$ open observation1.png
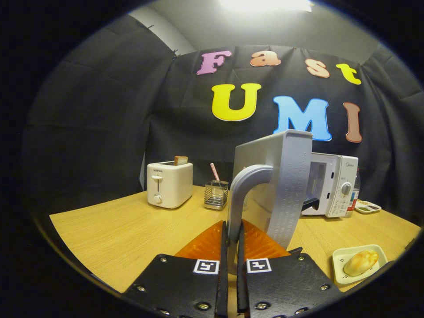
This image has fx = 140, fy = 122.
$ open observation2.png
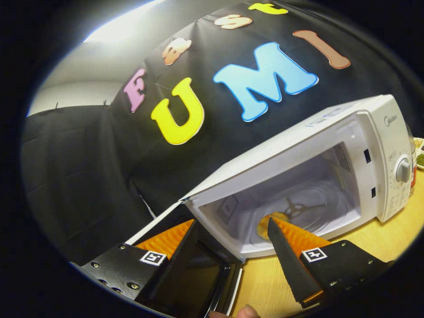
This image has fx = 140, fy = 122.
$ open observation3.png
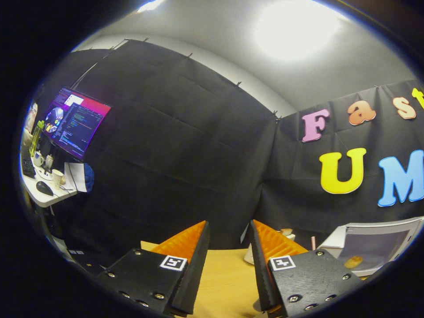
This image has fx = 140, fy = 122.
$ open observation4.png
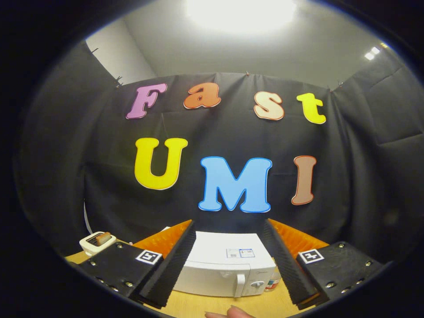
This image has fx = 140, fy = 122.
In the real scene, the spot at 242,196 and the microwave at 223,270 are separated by 39.8 centimetres, point to point.
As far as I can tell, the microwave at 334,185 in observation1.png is 31.9 centimetres from the camera.
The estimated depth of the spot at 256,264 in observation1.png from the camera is 5.6 centimetres.
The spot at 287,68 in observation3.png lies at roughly 150.6 centimetres from the camera.
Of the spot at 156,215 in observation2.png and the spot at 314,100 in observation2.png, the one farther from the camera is the spot at 156,215 in observation2.png.
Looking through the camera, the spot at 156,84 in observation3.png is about 77.2 centimetres away.
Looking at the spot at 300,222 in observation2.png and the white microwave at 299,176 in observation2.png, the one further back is the white microwave at 299,176 in observation2.png.
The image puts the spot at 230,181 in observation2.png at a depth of 20.8 centimetres.
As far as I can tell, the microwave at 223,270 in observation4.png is 26.6 centimetres from the camera.
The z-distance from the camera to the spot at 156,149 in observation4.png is 71.9 centimetres.
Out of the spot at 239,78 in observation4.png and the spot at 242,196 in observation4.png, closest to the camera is the spot at 242,196 in observation4.png.
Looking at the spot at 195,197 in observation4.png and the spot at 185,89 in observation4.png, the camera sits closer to the spot at 195,197 in observation4.png.
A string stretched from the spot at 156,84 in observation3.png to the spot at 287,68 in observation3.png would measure 187.6 centimetres.
